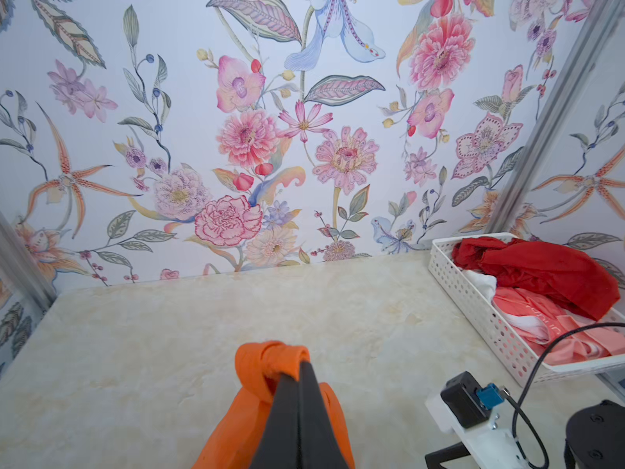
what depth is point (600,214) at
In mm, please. 582 mm
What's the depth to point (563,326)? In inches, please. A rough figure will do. 21 in
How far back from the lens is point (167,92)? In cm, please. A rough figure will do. 44 cm
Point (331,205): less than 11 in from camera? no
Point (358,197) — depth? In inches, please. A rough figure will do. 26 in
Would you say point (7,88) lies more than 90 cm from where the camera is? no
